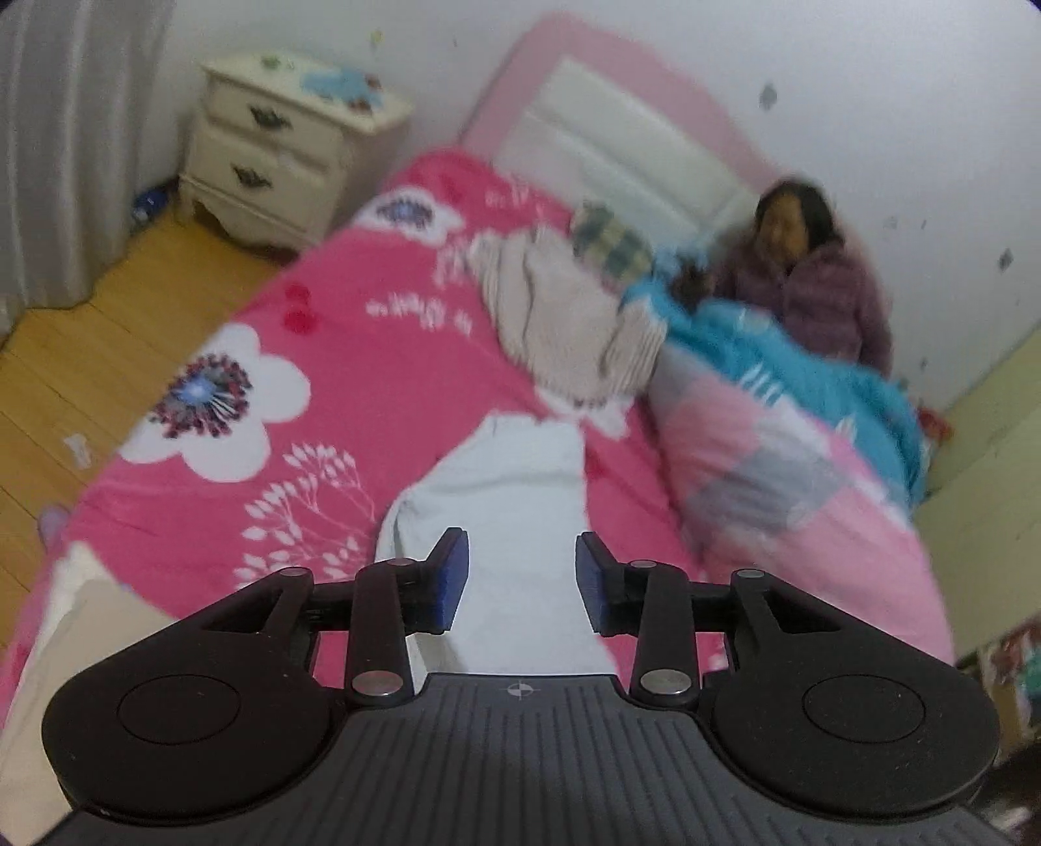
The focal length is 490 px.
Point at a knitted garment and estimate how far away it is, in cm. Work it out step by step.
Pixel: (567, 326)
Edges: (469, 248), (646, 387)
Size in pixels = sqrt((646 - 469)**2 + (387 - 248)**2) = 225 px
Real size ~ 42.1 cm
Depth = focal length * real size / size in pixels = 490 * 42.1 / 225 = 91.7 cm
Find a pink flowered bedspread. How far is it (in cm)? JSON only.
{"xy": [339, 365], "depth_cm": 58.5}
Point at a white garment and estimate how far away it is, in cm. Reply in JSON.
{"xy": [514, 482], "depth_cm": 59.5}
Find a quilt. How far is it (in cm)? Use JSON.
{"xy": [781, 456], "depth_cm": 65.4}
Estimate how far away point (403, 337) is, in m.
0.68
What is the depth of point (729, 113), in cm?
106.9
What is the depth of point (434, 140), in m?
1.25
